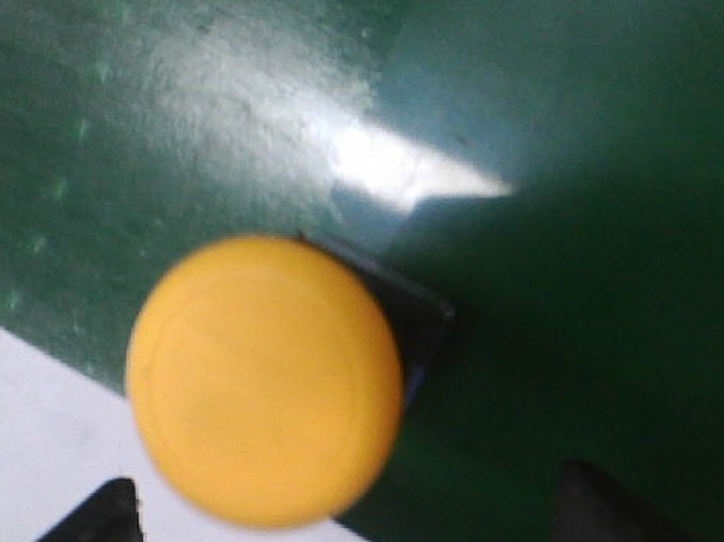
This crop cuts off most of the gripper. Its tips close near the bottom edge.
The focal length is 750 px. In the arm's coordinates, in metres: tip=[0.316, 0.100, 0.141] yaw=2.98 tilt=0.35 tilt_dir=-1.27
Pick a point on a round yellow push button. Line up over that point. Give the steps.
Round yellow push button: pixel (265, 379)
Going straight down, the gripper lands at: (398, 448)
Error right in the picture: about -0.013 m
Error up in the picture: about 0.023 m
Picture right, in the arm's axes = (cos(yaw), sin(yaw)) = (cos(2.98), sin(2.98)) = (-0.987, 0.161)
Picture up, in the arm's axes = (-sin(yaw), cos(yaw)) = (-0.161, -0.987)
Move = error right * picture right + error up * picture up = -0.013 * (-0.987, 0.161) + 0.023 * (-0.161, -0.987) = (0.009, -0.025) m
Goal = tip + move = (0.316, 0.100) + (0.009, -0.025) = (0.325, 0.075) m
Length of the move = sqrt(0.009^2 + (-0.025)^2) = 0.027 m
Lined up already (within 0.02 m)? 0.027 >= 0.02, so no
